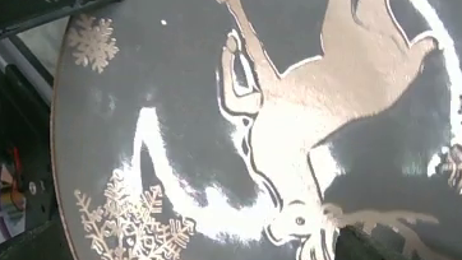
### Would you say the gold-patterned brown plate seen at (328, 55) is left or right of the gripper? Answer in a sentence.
The side of the gripper that the gold-patterned brown plate is on is the right.

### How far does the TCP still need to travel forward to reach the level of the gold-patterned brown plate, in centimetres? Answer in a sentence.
Moving straight along its axis, the tool tip reaches the level of the gold-patterned brown plate after 5.8 centimetres.

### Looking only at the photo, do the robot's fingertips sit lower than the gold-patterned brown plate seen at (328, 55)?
Yes.

